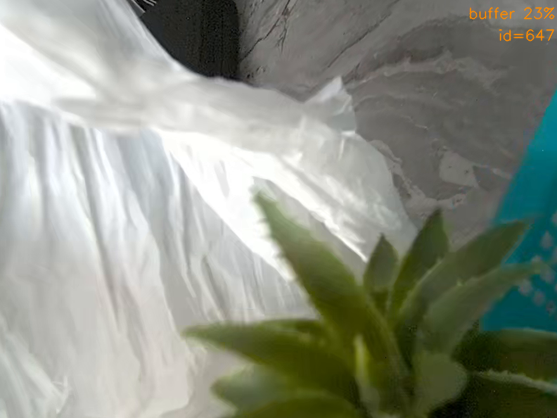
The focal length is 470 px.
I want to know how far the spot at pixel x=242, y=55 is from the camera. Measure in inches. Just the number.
21.6

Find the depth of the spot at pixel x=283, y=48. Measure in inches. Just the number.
20.1

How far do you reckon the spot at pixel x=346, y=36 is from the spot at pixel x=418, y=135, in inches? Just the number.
5.4

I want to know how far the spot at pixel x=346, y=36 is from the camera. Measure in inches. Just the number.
18.1

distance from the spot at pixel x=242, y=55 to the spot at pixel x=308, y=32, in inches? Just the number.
3.5

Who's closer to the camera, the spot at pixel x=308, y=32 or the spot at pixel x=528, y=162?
spot at pixel x=528, y=162

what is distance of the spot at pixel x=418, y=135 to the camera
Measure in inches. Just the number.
14.6

